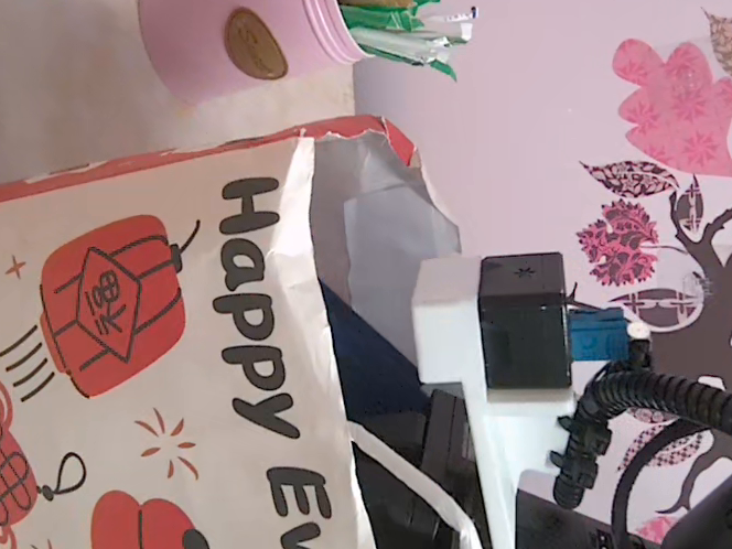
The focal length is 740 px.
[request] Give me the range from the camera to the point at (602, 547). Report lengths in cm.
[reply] 26.5
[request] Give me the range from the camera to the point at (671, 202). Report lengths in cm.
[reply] 79.2
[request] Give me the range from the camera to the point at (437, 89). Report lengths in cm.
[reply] 90.8
